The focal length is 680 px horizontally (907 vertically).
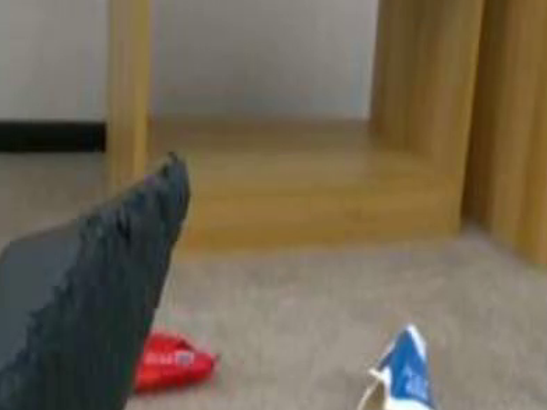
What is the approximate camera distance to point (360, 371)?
0.834 m

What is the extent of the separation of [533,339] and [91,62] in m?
0.979

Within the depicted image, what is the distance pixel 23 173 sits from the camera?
135.9 cm

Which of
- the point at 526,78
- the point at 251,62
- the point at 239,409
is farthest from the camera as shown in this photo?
the point at 251,62

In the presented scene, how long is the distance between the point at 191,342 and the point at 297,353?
5.15 inches

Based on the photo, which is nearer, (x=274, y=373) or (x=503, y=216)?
(x=274, y=373)

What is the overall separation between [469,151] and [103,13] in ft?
2.510

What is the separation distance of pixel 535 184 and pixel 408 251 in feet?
0.793

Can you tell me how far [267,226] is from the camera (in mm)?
1120

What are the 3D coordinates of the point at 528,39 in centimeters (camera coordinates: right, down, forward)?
(44.5, -22.0, 113.2)

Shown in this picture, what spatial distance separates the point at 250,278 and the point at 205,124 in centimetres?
42.3

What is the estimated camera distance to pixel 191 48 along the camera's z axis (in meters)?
1.504

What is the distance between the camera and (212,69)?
1527 mm

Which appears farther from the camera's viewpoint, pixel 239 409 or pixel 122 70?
pixel 122 70

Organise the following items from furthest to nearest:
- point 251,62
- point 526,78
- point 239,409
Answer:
point 251,62 > point 526,78 > point 239,409

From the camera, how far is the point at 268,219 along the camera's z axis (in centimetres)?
111.9

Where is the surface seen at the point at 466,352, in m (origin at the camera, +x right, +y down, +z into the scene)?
(0.256, 0.149, 0.880)

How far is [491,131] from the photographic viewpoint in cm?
123.4

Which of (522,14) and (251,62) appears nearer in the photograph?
(522,14)

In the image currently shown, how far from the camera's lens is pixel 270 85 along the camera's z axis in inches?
61.81

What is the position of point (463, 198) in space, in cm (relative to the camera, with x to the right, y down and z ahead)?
(37.9, -0.9, 132.1)

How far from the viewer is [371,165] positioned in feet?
4.125

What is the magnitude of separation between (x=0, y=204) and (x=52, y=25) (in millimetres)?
332
